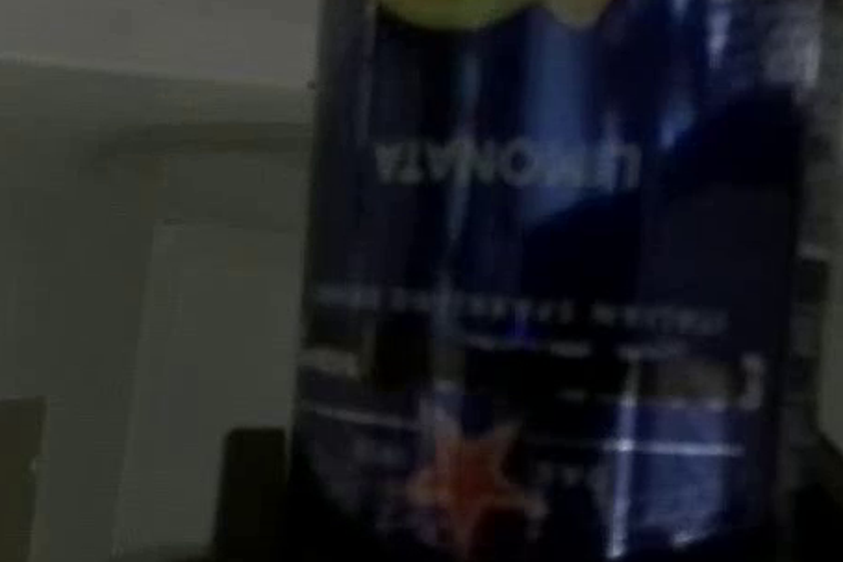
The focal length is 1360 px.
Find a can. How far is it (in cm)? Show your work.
Pixel: (571, 184)
Edge pixels: (312, 219), (825, 259)
Size in the image = sqrt((825 - 312)^2 + (259 - 219)^2) = 515 px
Actual size ≈ 5.0 cm
Depth = focal length * actual size / size in the image = 1360 * 5.0 / 515 = 13.2 cm
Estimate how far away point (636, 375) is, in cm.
12.6
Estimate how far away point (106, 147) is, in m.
0.32
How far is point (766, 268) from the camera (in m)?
0.13
